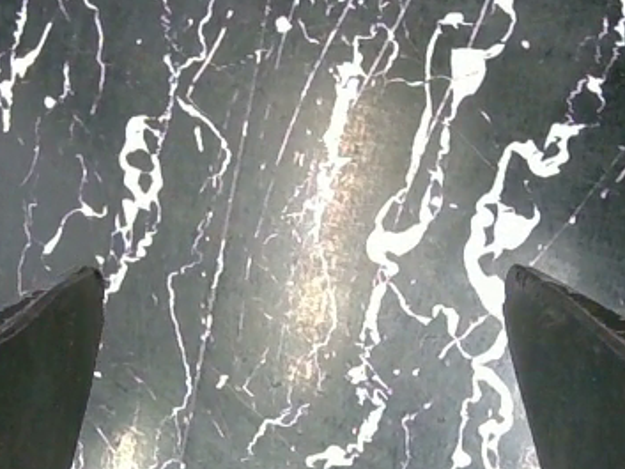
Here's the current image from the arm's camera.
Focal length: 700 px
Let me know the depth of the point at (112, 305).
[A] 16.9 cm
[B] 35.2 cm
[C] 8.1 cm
[B] 35.2 cm
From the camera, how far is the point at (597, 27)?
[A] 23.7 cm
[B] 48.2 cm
[A] 23.7 cm
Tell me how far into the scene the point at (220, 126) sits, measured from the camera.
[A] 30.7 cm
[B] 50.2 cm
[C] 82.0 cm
[A] 30.7 cm
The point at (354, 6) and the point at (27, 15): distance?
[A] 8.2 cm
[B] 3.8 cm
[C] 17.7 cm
[C] 17.7 cm
